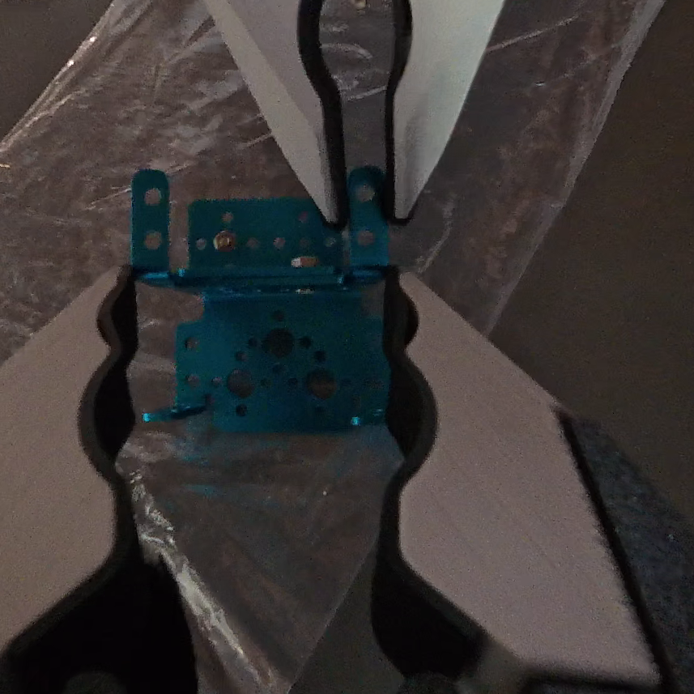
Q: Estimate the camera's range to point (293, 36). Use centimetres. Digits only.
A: 12.1
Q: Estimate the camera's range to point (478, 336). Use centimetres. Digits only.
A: 11.2
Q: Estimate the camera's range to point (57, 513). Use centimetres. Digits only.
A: 7.4
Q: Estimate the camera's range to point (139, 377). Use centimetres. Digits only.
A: 17.7
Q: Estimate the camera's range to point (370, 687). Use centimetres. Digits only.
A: 14.7
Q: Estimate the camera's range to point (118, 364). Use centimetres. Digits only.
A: 9.8
